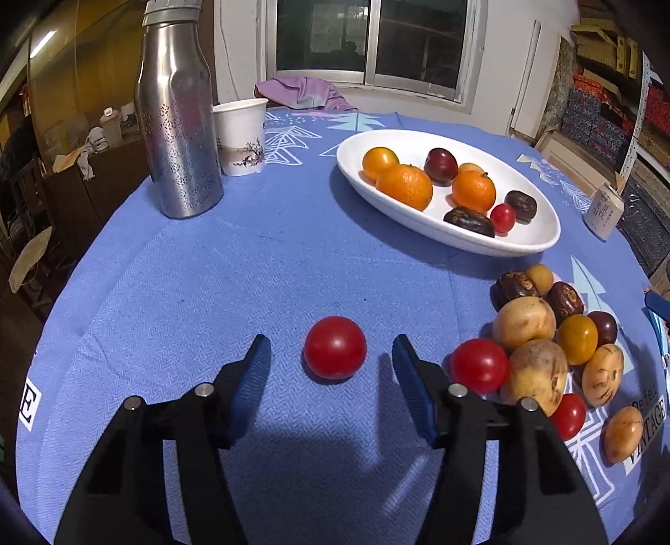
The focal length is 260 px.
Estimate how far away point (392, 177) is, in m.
0.18
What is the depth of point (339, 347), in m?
0.11
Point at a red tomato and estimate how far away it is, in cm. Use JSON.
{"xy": [334, 353], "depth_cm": 10.9}
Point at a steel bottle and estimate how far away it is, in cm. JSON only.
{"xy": [178, 113], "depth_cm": 14.7}
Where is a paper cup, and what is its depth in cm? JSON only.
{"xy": [241, 136], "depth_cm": 23.5}
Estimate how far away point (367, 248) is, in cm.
19.3
